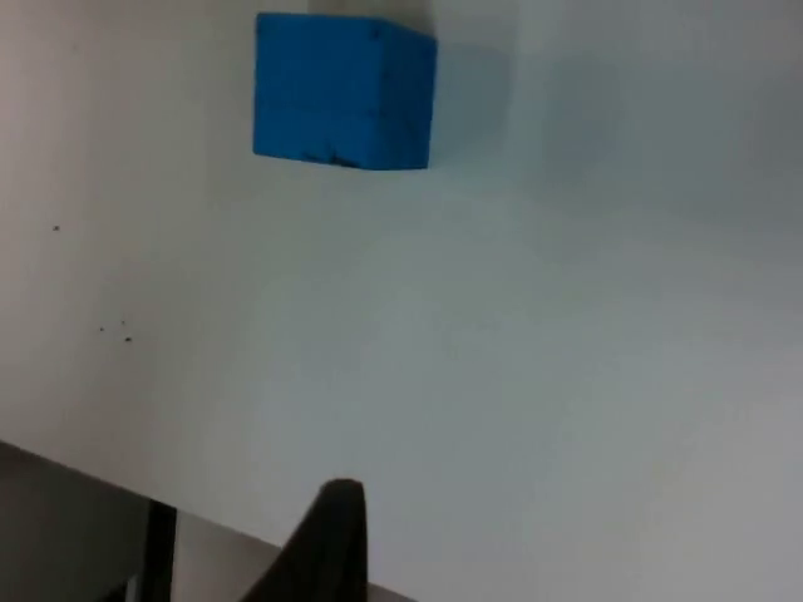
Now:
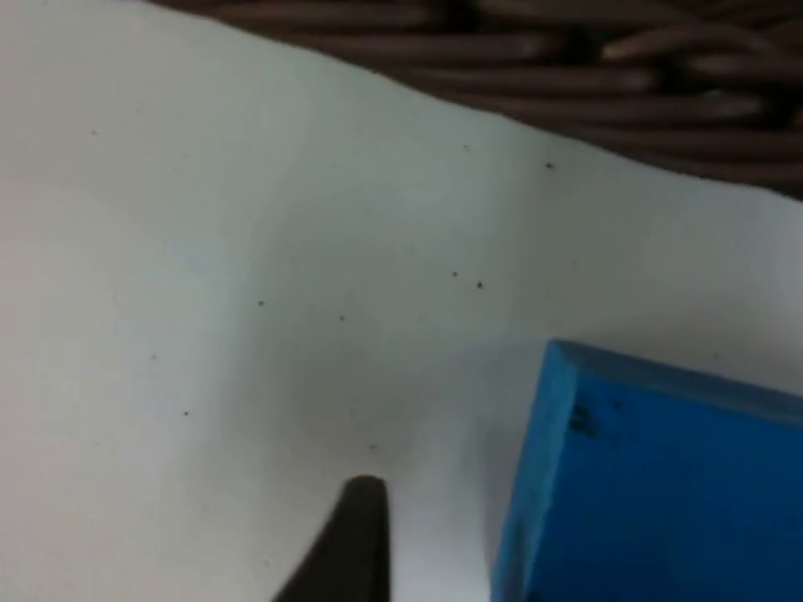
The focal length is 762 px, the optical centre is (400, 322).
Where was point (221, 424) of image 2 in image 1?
[223, 92]
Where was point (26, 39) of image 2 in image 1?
out of view
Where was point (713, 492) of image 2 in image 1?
[319, 35]
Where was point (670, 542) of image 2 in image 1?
[308, 56]
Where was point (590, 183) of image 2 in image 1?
out of view
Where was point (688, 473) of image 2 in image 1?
[312, 31]
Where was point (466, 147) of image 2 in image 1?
out of view
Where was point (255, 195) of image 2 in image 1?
out of view
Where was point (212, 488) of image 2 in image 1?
[223, 122]
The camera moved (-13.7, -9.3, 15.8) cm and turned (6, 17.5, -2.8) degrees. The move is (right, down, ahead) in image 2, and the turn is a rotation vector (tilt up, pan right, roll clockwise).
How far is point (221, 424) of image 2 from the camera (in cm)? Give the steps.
In image 1: (223, 92)
Lens distortion: small
Without the rotation = (223, 92) rotated by (-6, -17.5, 2.8) degrees = (-29, 139)
Parallax in y = 139 − 424 = -285 px
Pixels from centre = 139 − 322 = -183 px
Depth = (focal length × move down − pixels from centre × move ahead) / parallax = (762 × (-9.3) − (-183) × 15.8) / (-285) = (-7086.6 − (-2891.4)) / (-285) = -4195.2 / (-285) = 14.7 cm
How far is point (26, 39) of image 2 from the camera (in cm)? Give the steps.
In image 1: out of view, so can't triangulate
Estimated depth ≈ 14.9 cm
